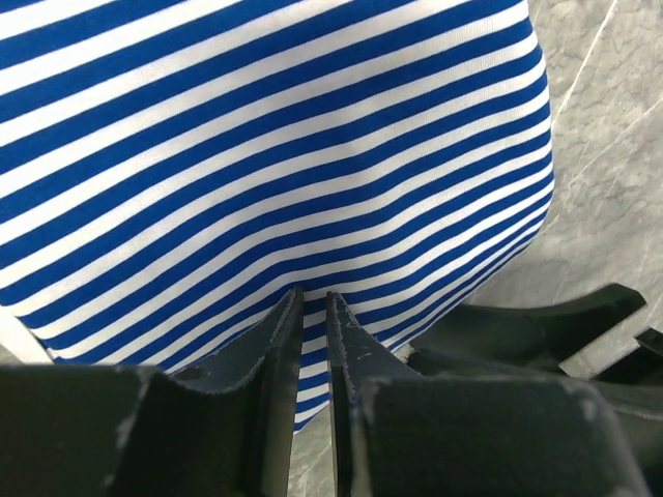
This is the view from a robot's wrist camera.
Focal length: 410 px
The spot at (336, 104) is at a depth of 134 mm.
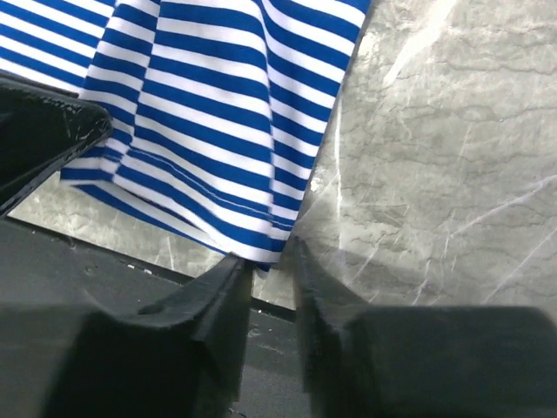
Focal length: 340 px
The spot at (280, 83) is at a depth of 130 mm.
